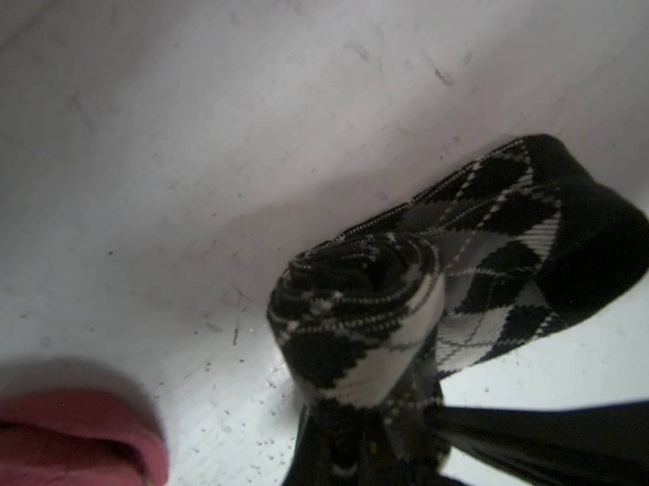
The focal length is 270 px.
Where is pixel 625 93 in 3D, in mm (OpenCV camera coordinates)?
(119, -55, 99)

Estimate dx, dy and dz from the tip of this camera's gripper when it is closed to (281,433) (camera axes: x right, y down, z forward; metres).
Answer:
(-0.025, 0.032, 0.033)

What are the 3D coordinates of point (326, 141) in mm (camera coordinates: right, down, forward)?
(1, -33, 95)

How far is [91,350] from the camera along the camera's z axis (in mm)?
108

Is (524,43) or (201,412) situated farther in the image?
(201,412)

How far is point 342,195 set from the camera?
10.0 centimetres

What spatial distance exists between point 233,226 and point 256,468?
0.358ft

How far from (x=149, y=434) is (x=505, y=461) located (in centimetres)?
12.3

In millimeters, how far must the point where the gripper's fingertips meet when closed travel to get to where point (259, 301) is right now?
43

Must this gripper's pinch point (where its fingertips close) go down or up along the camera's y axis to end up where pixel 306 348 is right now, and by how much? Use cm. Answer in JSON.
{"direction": "up", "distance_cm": 2.5}

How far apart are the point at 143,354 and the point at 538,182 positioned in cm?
16.0

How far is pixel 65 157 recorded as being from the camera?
0.090 m

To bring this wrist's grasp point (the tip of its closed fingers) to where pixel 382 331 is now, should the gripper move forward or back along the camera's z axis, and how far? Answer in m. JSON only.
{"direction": "back", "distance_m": 0.031}

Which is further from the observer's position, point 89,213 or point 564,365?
point 564,365

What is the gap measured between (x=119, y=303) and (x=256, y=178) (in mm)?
66

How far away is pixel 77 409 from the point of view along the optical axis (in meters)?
0.102

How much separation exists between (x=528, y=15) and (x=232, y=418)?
18.6cm

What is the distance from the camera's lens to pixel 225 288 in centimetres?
10.6

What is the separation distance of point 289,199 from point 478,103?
0.250ft

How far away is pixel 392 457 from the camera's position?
0.062 metres

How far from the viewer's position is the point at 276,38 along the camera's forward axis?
85 mm

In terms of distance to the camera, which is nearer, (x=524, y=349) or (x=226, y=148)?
(x=226, y=148)

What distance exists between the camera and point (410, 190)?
102 mm

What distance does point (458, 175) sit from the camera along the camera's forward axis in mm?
99

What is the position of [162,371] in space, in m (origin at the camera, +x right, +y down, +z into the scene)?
(-0.064, 0.048, 0.113)
